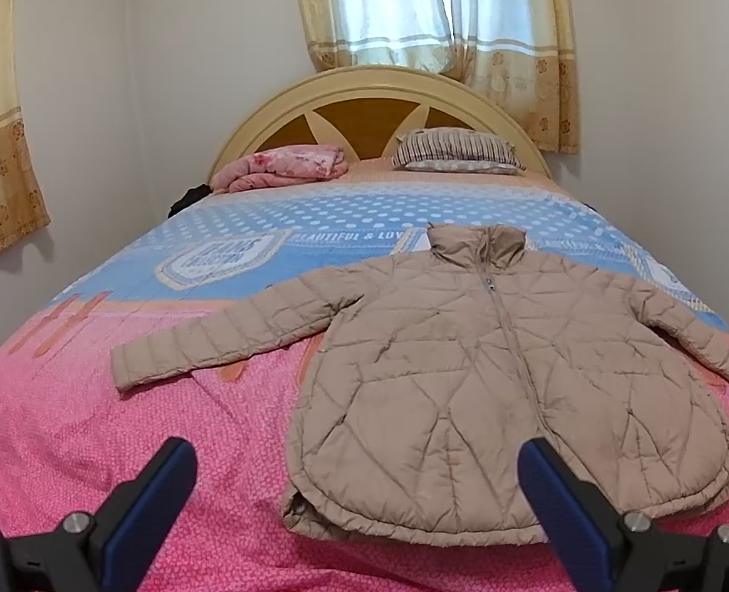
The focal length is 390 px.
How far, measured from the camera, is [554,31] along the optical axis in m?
1.51

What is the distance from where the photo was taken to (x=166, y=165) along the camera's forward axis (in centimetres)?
219.7

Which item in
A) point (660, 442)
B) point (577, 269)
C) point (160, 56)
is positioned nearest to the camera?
point (660, 442)

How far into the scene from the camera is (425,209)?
113.0cm

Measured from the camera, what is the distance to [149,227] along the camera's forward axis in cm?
229.9

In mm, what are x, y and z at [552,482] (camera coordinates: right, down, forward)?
(52, 49, 86)

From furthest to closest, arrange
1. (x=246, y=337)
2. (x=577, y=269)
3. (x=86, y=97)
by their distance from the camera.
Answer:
(x=86, y=97)
(x=577, y=269)
(x=246, y=337)

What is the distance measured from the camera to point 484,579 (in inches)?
10.72

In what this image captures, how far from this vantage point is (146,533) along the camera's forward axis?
0.226 ft

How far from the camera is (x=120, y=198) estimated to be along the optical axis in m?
1.98

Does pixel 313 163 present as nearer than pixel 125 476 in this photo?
No

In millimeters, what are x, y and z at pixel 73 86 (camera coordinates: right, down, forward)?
(-1578, -1207, 1415)

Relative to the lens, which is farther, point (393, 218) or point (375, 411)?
point (393, 218)

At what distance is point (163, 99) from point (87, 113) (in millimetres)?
537

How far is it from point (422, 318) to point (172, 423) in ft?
1.19

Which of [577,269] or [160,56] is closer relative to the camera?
[577,269]

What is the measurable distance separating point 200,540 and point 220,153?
7.249 feet

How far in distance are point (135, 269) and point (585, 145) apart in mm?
2272

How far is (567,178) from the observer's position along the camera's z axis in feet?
6.42

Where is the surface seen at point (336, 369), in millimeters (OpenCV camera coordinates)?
(-33, 85, 440)

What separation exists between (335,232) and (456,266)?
381mm

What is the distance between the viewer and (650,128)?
1.61 meters

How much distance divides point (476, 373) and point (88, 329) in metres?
0.71
